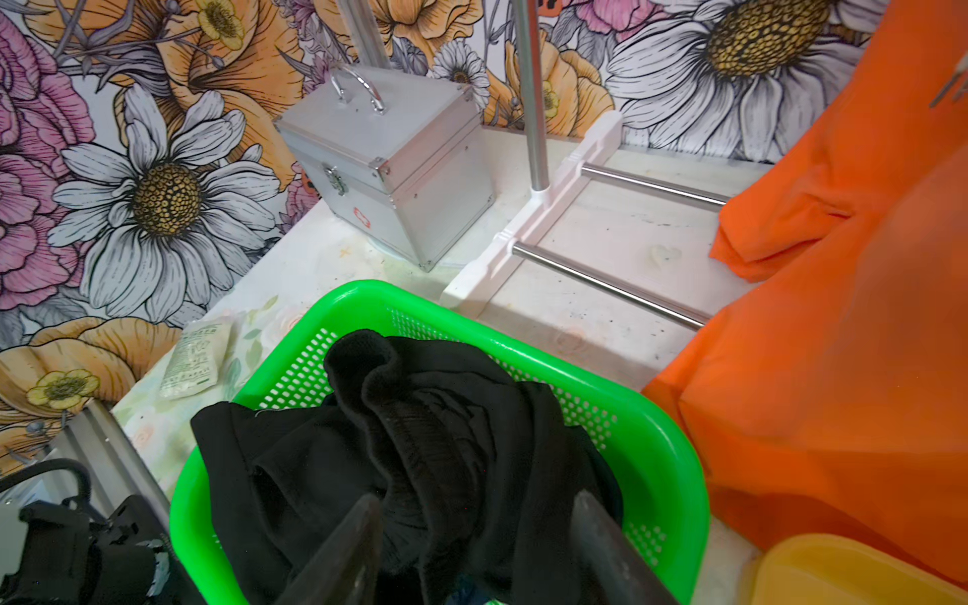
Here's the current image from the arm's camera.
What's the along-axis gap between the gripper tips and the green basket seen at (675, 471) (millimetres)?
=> 92 millimetres in the pointing direction.
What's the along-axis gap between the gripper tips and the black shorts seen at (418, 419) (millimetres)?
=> 123 millimetres in the pointing direction.
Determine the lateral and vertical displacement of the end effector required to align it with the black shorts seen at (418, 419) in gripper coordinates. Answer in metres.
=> The alignment correction needed for the black shorts seen at (418, 419) in the end effector's frame is 0.042 metres to the left and 0.082 metres down.
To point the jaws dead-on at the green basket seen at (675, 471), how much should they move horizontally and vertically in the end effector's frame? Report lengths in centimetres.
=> In the end effector's frame, pointing the fingers straight at the green basket seen at (675, 471) calls for a shift of 12.8 centimetres to the right and 9.2 centimetres down.
